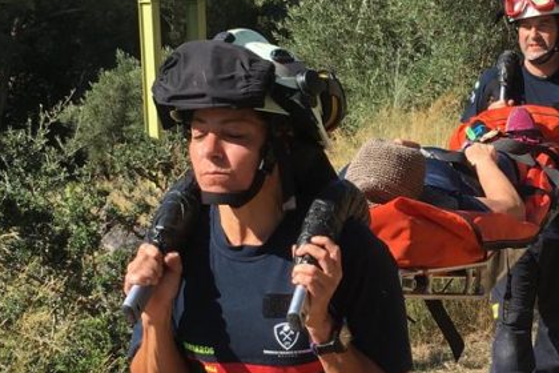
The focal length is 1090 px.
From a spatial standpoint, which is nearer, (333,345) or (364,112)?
(333,345)

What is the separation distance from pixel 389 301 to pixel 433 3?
41.5ft

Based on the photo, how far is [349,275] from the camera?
2332 millimetres

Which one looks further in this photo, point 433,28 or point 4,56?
point 4,56

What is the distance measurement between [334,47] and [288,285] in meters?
14.3

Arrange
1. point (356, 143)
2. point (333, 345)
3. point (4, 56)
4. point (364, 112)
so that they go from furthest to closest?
point (4, 56) > point (364, 112) > point (356, 143) > point (333, 345)

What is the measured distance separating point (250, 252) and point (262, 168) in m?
0.19

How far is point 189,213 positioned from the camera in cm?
247

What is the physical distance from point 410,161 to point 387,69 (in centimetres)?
1256

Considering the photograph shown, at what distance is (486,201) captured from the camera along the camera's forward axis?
372cm

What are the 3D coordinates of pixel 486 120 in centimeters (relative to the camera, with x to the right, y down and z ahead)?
(82, -26, 436)

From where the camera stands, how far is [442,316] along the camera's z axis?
3.52 m

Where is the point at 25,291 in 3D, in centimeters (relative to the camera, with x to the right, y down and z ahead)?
(-141, 58, 604)

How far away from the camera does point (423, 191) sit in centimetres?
359

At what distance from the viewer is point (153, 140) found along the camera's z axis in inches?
279

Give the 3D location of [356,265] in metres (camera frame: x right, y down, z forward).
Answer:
(0.16, 0.17, 2.34)

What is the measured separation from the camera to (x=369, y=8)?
15746 millimetres

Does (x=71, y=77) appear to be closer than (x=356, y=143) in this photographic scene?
No

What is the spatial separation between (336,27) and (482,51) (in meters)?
2.49

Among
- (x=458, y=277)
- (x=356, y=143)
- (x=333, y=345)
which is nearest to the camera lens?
(x=333, y=345)

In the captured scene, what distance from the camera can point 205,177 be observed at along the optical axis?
236 cm

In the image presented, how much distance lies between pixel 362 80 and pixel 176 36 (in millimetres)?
21514

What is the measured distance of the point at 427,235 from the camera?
130 inches
